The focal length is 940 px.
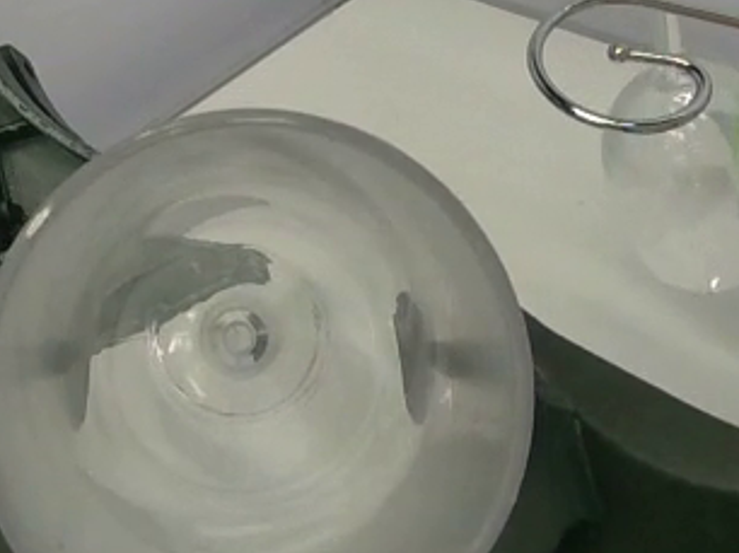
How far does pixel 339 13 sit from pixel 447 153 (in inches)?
9.86

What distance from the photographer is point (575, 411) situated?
90mm

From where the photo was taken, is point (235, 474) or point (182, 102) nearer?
point (235, 474)

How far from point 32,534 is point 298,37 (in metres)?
0.851

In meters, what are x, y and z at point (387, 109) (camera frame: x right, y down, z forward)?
(0.015, -0.143, 0.803)

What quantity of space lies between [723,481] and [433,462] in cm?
4.1

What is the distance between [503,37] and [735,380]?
0.397 meters

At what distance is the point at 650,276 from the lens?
0.642 m

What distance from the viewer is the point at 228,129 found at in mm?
103

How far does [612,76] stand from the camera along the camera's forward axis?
79.3cm

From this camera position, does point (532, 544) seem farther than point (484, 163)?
No

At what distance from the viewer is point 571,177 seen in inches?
28.18

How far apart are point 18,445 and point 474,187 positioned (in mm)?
646

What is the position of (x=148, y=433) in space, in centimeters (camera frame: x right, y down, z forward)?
(-2.7, 1.9, 11.3)

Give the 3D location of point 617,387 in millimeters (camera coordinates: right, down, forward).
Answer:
(24, 11, 98)

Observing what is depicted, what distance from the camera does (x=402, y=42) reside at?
2.856 ft

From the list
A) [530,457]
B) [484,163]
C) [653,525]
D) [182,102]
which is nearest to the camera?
[653,525]

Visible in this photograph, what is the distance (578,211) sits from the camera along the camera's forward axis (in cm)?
69.1

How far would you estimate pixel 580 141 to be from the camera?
0.742 m

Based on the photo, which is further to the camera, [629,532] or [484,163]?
[484,163]

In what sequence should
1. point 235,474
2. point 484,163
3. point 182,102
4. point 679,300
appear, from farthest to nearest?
point 182,102 → point 484,163 → point 679,300 → point 235,474

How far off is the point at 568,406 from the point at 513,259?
22.93 inches

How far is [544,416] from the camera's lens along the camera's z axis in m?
0.092
